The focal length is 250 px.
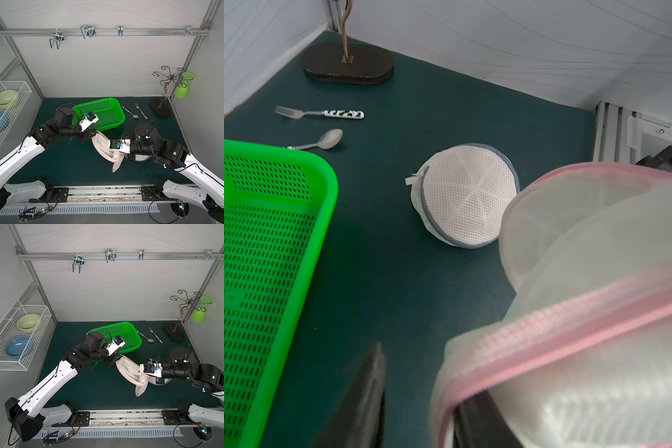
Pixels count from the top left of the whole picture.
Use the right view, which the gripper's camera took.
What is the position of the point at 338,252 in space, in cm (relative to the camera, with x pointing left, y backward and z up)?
(17.3, -37.6, -4.1)

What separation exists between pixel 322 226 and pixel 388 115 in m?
0.32

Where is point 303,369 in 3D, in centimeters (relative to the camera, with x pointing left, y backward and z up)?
(18.6, -30.5, -17.4)

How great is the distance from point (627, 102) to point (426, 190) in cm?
53.4

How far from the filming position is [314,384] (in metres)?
0.30

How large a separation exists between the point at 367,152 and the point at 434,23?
0.38m

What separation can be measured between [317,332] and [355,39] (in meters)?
0.72

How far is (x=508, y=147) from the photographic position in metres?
0.53

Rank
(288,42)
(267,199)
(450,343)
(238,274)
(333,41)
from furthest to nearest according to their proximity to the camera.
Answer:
(333,41)
(288,42)
(267,199)
(238,274)
(450,343)

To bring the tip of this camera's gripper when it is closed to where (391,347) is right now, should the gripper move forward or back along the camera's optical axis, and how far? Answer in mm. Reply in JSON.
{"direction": "forward", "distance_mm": 239}

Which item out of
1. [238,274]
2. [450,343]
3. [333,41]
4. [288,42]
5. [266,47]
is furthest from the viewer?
[333,41]

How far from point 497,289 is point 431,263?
10.5 centimetres

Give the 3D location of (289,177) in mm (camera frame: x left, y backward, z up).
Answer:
(242, -354, 66)

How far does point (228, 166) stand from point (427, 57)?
1.814 ft

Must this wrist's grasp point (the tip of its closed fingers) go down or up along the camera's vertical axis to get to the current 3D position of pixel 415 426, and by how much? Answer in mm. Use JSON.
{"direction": "down", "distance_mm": 179}

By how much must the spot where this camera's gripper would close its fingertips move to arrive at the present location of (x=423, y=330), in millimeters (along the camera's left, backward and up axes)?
(24, -255, -91)

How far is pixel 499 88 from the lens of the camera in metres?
0.61

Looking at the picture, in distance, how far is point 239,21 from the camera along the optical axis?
44.6 centimetres

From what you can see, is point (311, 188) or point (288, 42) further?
point (288, 42)

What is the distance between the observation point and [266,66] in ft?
1.74

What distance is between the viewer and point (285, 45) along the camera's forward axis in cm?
56.1

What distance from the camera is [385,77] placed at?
1.846 feet

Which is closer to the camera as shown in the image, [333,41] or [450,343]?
[450,343]

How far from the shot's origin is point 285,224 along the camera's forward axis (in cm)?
37.4

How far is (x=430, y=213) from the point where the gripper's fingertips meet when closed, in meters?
0.29

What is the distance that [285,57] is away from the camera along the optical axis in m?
0.56
